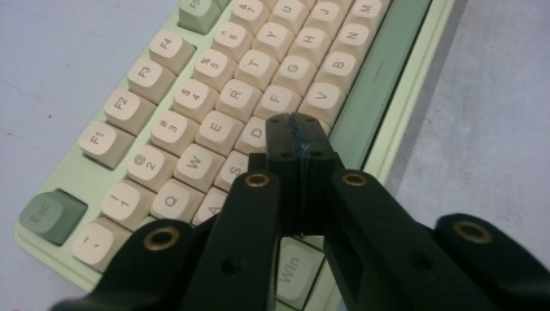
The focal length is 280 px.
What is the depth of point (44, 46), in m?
0.213
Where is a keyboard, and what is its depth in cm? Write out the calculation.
Location: (245, 61)
Opposite edges: (49, 177), (441, 31)
Span in pixels = sqrt((441 - 49)^2 + (177 - 31)^2) = 418 px
Actual span: about 20.6 cm
Distance from the camera = focal length * actual span / span in pixels = 280 * 20.6 / 418 = 13.8 cm
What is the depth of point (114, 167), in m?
0.130
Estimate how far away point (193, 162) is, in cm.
12.3
